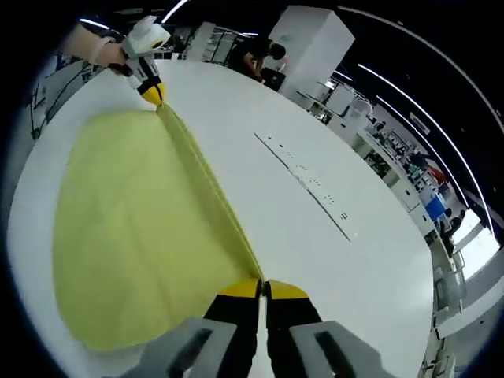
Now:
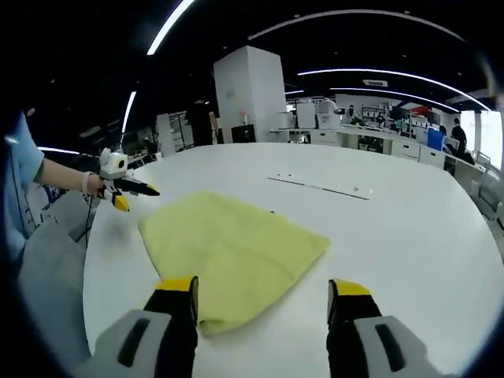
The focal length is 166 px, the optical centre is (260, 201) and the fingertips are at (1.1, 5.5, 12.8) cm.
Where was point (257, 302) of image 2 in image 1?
[115, 333]
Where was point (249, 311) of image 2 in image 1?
[101, 340]
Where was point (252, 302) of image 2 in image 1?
[108, 328]
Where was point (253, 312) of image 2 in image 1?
[107, 345]
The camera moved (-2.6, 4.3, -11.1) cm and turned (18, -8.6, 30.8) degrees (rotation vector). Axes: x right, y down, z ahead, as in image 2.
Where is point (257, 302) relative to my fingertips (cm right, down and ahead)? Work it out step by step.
Match in image 1: (115, 333)
Lens distortion: too large to triangulate
Depth by eye ≈ 15.0 cm
Right of the camera ≈ -0.3 cm
Down from the camera ≈ 10.5 cm
From the fingertips = (right, down, depth) - fingertips = (-0.3, 10.5, 15.0) - (1.1, 5.5, 12.8) = (-1.4, 5.0, 2.2) cm
If I closed now, would that point be between the fingertips? no
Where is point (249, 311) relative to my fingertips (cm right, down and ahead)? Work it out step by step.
Match in image 1: (101, 340)
Lens distortion: too large to triangulate
Depth by eye ≈ 14.1 cm
Right of the camera ≈ -1.2 cm
Down from the camera ≈ 11.1 cm
From the fingertips = (right, down, depth) - fingertips = (-1.2, 11.1, 14.1) - (1.1, 5.5, 12.8) = (-2.3, 5.6, 1.3) cm
If I closed now, would that point be between the fingertips? no
